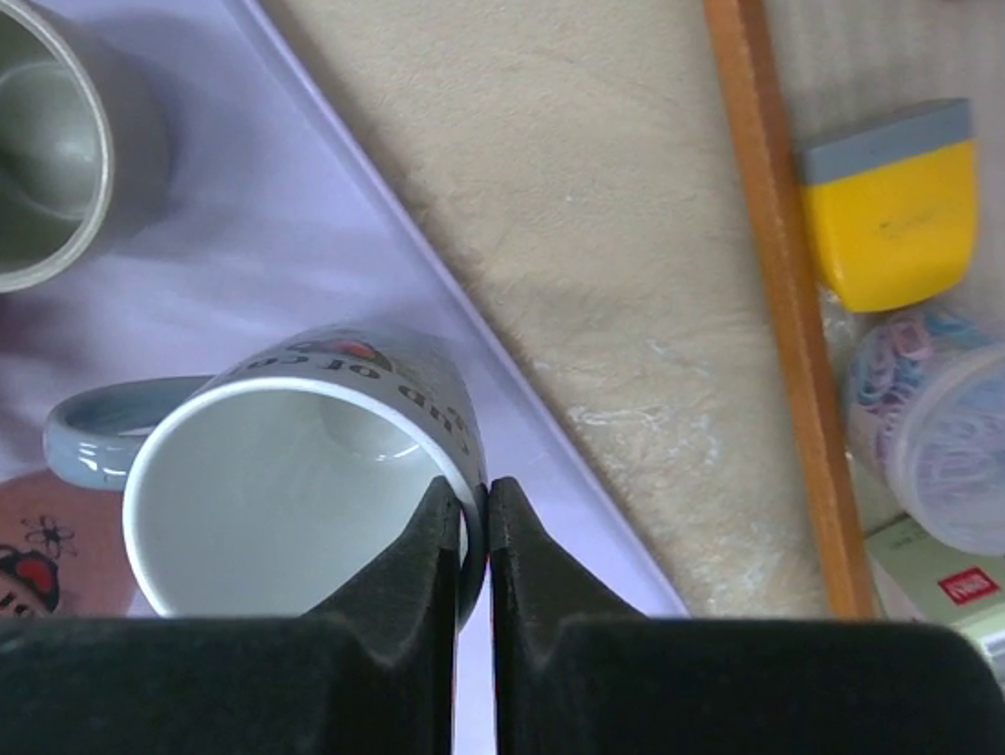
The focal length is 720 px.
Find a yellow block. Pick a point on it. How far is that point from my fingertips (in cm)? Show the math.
Where the fingertips would meet: pixel (476, 491), depth ≈ 15.0 cm
Yellow block: pixel (894, 227), depth ≈ 19.7 cm
Ahead = object depth − fingertip depth = 19.7 − 15.0 = 4.7 cm
Right of the fingertips ≈ 11.5 cm
Down from the fingertips ≈ -6.8 cm
Straight-line distance = √(ahead² + right² + down²) = √(4.7² + 11.5² + (-6.8)²) = 14.2 cm
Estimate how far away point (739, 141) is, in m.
0.189
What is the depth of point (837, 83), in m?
0.204
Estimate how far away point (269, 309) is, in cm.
22.1
